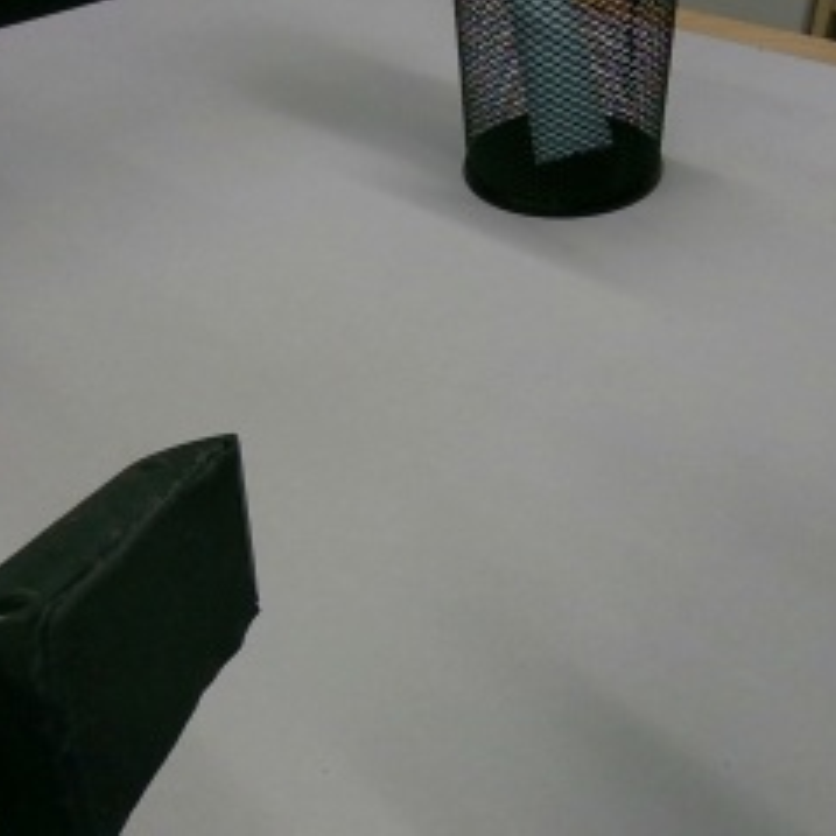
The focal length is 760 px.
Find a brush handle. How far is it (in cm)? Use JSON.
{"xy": [564, 68], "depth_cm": 25.5}
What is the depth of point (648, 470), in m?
0.201
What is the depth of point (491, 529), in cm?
18.8
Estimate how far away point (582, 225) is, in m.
0.290
